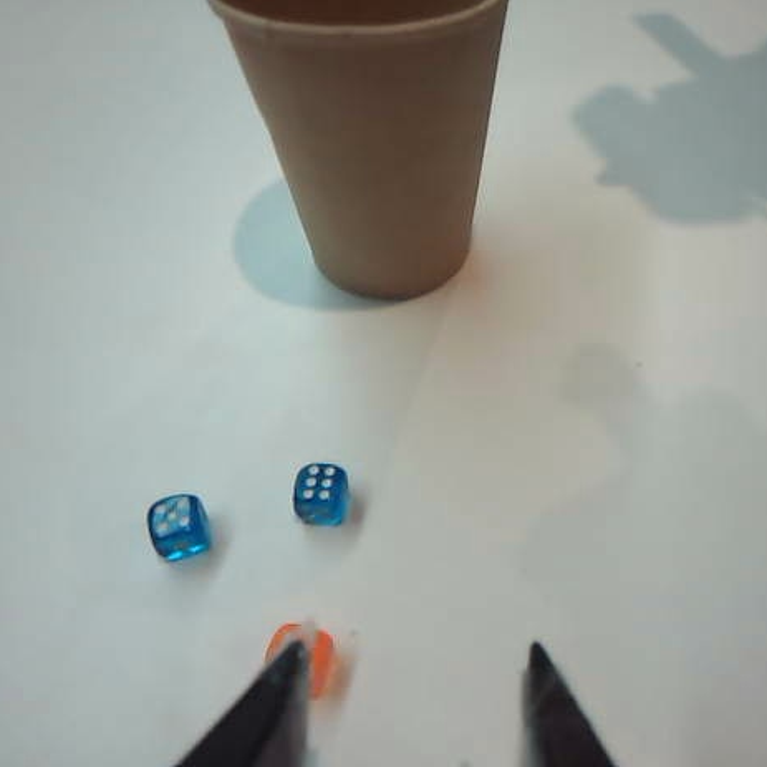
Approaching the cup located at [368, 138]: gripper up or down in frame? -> up
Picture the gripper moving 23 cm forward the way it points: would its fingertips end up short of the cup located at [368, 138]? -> No.
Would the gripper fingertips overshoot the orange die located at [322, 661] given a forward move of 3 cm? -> No.
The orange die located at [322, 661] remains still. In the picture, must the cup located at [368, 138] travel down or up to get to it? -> down
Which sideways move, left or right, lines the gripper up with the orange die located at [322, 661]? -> left
